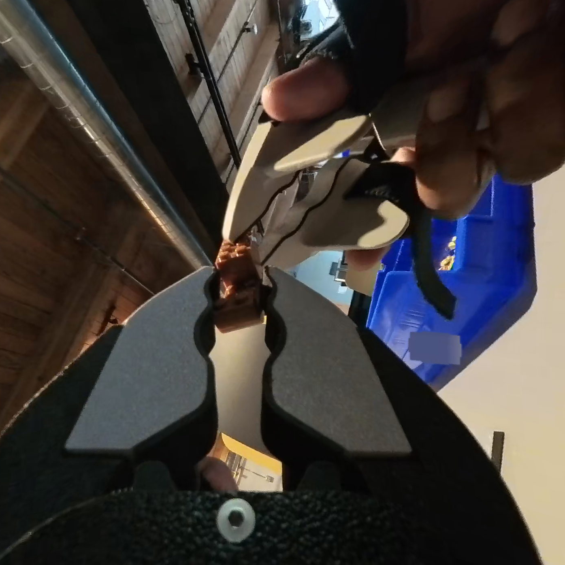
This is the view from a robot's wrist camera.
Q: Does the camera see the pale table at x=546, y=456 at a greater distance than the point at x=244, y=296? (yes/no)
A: Yes.
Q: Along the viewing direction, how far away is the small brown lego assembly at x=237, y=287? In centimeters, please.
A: 13.1cm.
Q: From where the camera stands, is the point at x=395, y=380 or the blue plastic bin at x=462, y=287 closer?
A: The point at x=395, y=380.
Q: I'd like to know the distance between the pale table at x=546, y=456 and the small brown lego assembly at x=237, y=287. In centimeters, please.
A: 21.3cm.
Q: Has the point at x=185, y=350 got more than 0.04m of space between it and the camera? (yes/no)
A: Yes.
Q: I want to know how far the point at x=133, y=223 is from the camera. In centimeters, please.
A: 308.6cm.
